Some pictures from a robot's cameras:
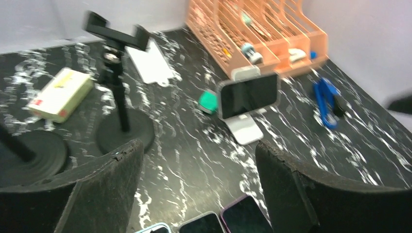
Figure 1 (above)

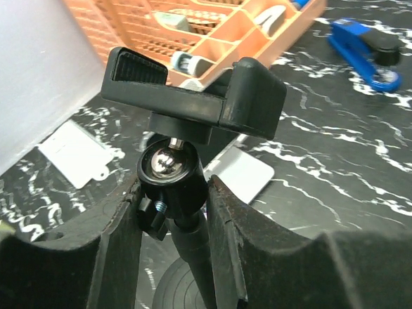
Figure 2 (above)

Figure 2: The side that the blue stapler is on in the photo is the right.
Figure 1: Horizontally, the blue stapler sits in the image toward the right.
